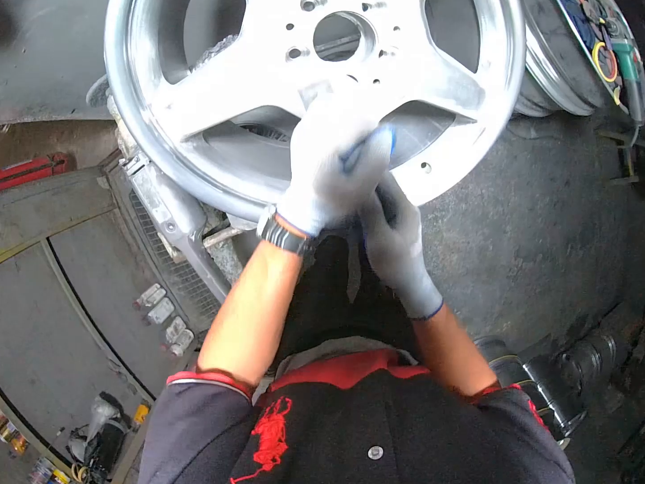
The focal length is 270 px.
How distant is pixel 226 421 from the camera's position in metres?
0.211

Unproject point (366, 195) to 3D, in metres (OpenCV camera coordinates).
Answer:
(0.040, -0.042, 0.240)

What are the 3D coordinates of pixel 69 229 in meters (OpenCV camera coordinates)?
(-1.164, -0.065, 0.853)

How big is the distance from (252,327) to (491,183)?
1.271 metres

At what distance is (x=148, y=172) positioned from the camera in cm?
39.5

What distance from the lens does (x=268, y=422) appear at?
0.211 meters

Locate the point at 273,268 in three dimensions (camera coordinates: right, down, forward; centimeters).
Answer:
(-5.3, 2.8, 28.9)

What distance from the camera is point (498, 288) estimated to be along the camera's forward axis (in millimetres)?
1281

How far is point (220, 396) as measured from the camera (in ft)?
0.769

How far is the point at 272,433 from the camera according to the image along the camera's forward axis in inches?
7.71

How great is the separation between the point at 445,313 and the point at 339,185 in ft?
0.681

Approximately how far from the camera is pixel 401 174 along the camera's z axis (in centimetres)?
41.3

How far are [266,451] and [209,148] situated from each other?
0.348m

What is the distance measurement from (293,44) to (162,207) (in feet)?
1.141

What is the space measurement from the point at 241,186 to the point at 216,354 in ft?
0.721

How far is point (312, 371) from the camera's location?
31.0cm

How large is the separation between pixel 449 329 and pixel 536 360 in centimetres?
195.4

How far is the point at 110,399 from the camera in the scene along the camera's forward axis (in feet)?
2.361
